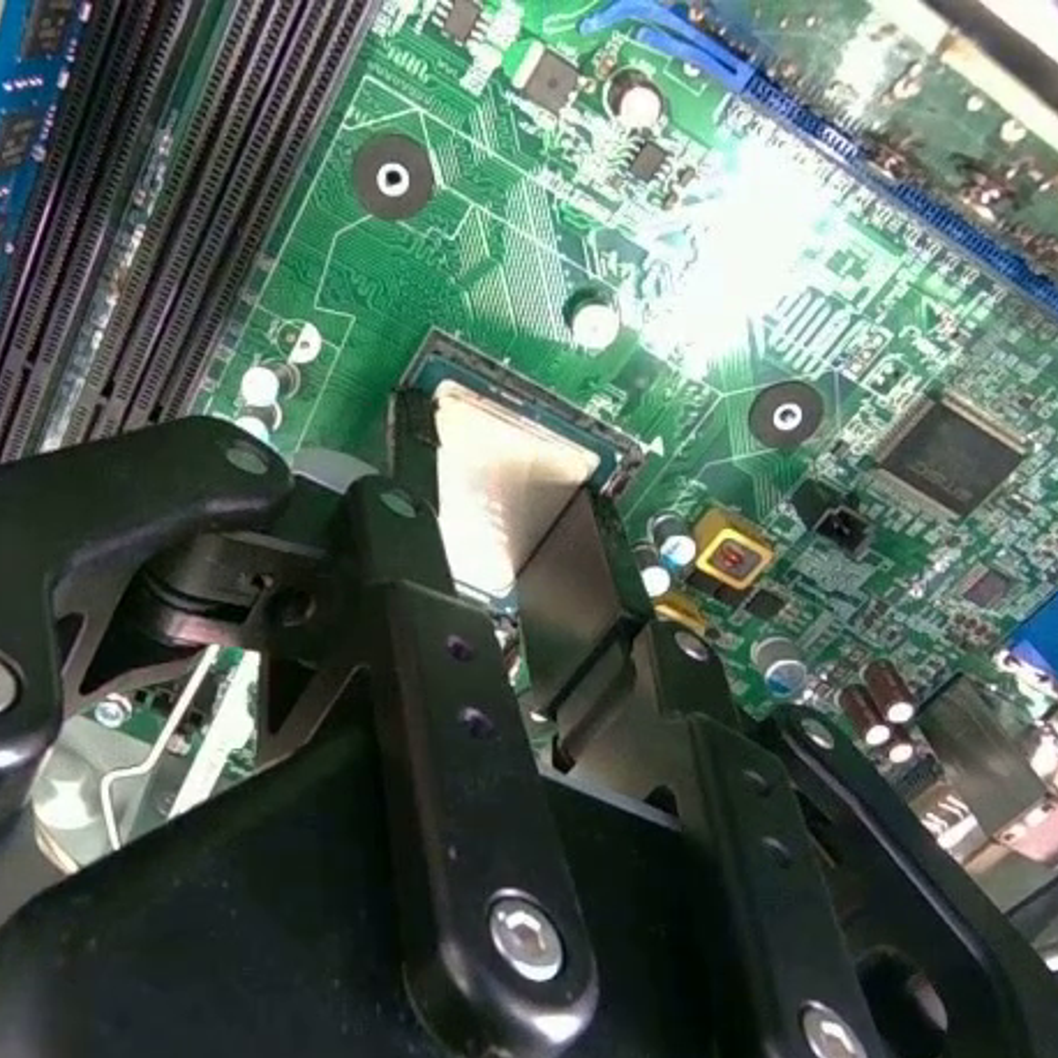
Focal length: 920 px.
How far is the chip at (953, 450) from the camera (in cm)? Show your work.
Actual span: about 1.6 cm
Edge pixels: (919, 497), (980, 416)
Span in the image = sqrt((980 - 919)^2 + (497 - 416)^2) = 101 px
Distance from the camera = focal length * actual span / span in the image = 920 * 1.6 / 101 = 14.6 cm
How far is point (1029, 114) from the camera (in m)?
0.064
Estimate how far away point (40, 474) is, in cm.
8.9
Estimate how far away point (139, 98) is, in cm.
12.6
